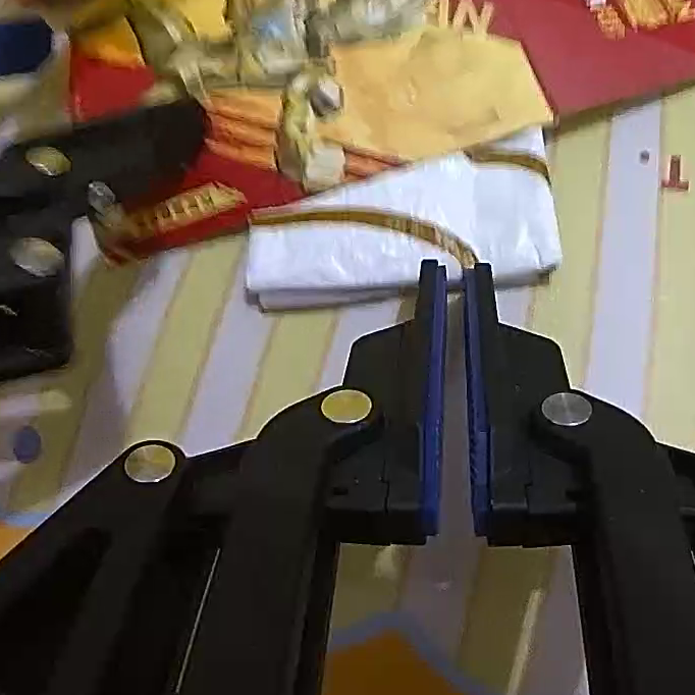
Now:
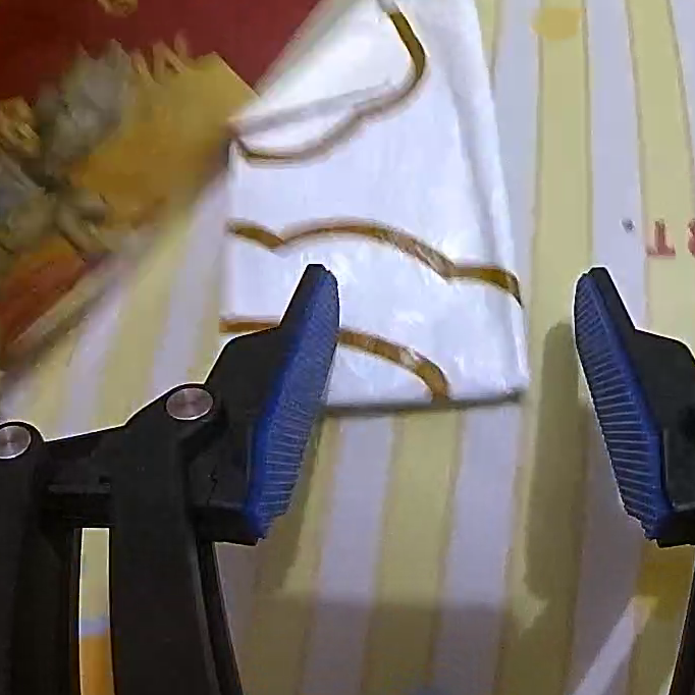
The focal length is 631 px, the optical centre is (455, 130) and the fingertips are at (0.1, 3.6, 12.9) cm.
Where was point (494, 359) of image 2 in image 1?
[525, 236]
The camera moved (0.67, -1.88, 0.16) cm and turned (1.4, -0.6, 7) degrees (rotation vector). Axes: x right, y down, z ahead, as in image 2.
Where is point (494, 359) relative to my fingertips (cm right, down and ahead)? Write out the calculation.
In image 1: (525, 236)
Lens distortion: too large to triangulate
Estimated depth ≈ 12.9 cm
Right of the camera ≈ 0.8 cm
Down from the camera ≈ 4.9 cm
Offset = (right, down, depth) - fingertips = (0.8, 4.9, 12.9) - (0.1, 3.6, 12.9) = (0.7, 1.3, 0.0) cm
Between the fingers? maybe
